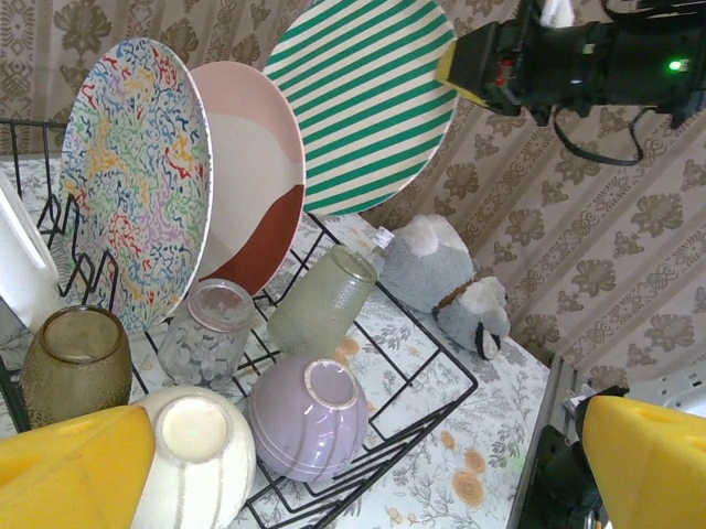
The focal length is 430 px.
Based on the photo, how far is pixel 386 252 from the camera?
2.077 feet

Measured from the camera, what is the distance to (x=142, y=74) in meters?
0.362

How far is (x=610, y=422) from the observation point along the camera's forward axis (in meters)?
0.083

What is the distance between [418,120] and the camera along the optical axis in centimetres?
40.1

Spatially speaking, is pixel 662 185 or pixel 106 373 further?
pixel 662 185

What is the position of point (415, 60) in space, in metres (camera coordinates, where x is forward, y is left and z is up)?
(0.403, -0.055, 0.194)

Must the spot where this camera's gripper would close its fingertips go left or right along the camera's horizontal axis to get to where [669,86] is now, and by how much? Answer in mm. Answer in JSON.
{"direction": "right", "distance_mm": 205}

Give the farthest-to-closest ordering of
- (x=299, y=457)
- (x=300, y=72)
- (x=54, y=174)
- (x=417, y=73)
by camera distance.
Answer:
(x=54, y=174) → (x=300, y=72) → (x=417, y=73) → (x=299, y=457)

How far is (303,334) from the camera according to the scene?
1.425 ft

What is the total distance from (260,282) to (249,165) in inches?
4.44

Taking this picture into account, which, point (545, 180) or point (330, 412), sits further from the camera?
point (545, 180)

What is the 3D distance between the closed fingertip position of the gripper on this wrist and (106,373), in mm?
257

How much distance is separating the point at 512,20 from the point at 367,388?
396mm

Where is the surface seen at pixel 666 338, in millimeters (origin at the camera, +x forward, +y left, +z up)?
(693, -505, -120)

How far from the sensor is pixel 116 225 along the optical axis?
39.5 centimetres

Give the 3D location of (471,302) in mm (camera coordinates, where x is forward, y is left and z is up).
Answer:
(618, -165, -54)

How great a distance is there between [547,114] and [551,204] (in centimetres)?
39.2

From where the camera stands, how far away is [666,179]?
2.092 feet

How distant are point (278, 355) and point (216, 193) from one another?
187mm

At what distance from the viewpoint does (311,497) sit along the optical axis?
0.379 metres

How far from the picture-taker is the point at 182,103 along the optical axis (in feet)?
1.086

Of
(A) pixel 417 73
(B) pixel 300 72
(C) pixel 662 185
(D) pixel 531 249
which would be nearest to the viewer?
(A) pixel 417 73

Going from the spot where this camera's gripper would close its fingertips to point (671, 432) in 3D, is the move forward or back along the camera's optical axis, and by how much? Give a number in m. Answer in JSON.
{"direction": "back", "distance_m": 0.022}

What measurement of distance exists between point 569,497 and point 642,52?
457 mm

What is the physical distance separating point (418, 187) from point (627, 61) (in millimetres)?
548

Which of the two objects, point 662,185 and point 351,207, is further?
point 662,185

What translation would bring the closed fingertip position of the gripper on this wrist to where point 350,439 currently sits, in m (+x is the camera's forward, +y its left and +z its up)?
(0.264, 0.007, -0.111)
